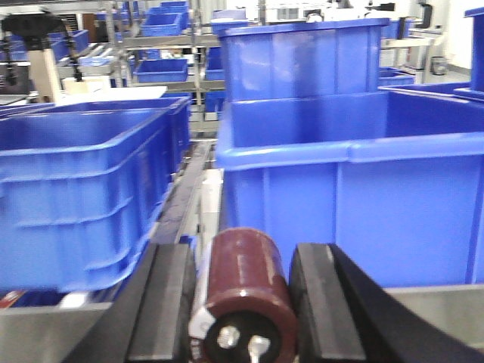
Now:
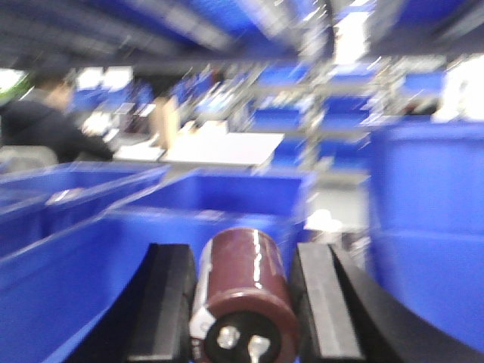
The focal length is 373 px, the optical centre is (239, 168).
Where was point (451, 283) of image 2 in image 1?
[269, 131]
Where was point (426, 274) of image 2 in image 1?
[254, 128]
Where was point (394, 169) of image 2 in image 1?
[229, 61]
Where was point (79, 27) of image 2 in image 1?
out of view
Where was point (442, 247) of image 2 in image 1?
[261, 108]
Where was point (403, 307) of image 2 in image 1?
on the gripper
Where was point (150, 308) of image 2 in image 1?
on the gripper
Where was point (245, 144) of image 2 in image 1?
[132, 92]
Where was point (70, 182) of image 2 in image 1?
out of view
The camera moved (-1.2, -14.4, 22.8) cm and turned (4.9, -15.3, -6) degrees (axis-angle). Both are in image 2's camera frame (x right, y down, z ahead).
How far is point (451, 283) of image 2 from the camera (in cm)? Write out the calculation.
Same point in image 1: (269, 131)
Lens distortion: small
Without the rotation = (269, 131) rotated by (-4.9, 15.3, 6) degrees = (376, 171)
Parallax in y = 171 - 283 = -112 px
Pixels from centre = 171 - 168 = 3 px
Depth = (focal length × move down - pixels from centre × move ahead) / parallax = (373 × (-14.4) - 3 × 22.8) / (-112) = (-5371.2 - 68.4) / (-112) = -5439.6 / (-112) = 48.6 cm
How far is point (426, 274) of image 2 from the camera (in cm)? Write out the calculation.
Same point in image 1: (254, 128)
Lens distortion: small
Without the rotation = (254, 128) rotated by (-4.9, 15.3, 6) degrees = (360, 166)
Parallax in y = 166 - 274 = -108 px
Pixels from centre = 166 - 168 = -2 px
Depth = (focal length × move down - pixels from centre × move ahead) / parallax = (373 × (-14.4) - (-2) × 22.8) / (-108) = (-5371.2 - (-45.6)) / (-108) = -5325.6 / (-108) = 49.3 cm
